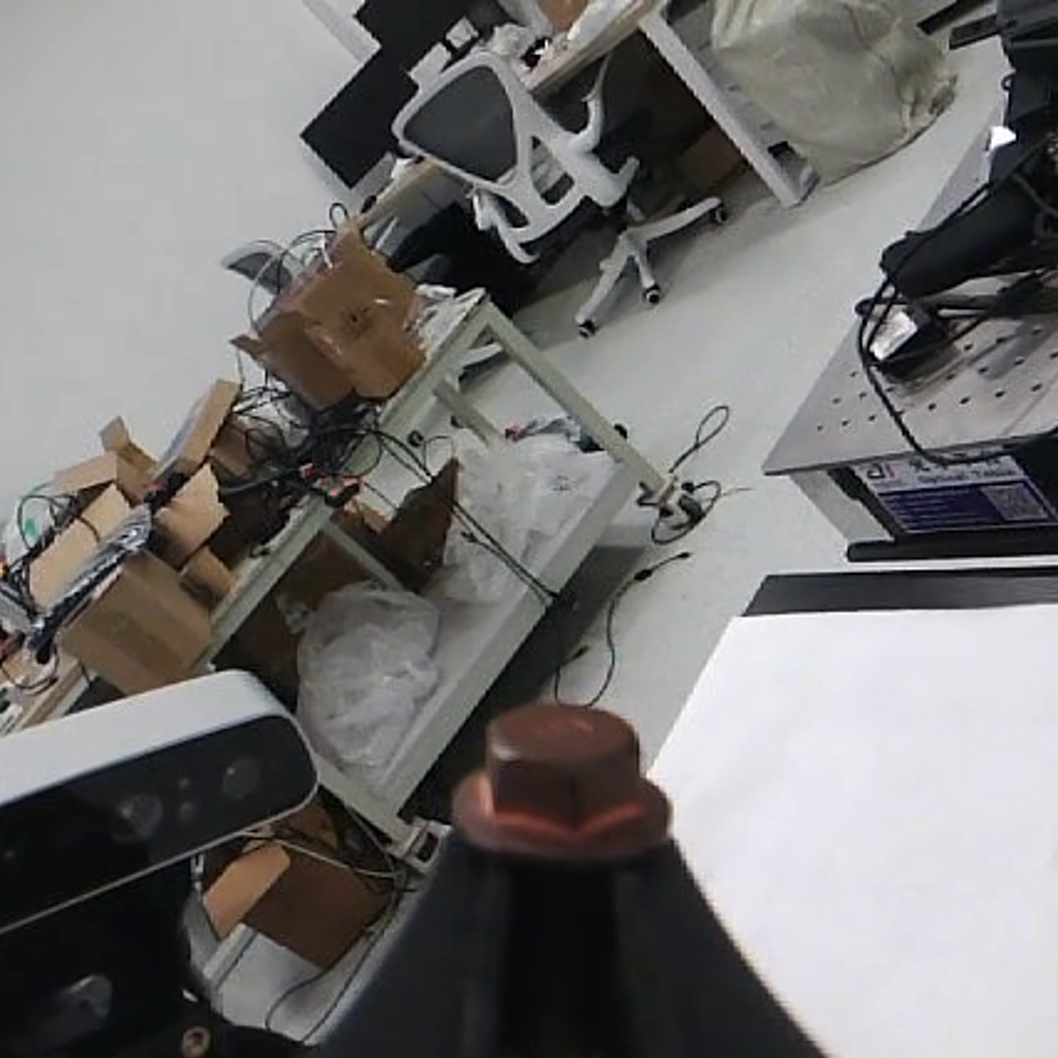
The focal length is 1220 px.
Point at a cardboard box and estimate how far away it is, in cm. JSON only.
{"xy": [139, 633], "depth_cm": 195.2}
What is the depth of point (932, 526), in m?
0.759
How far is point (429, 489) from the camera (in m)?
2.522
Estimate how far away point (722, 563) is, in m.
2.235
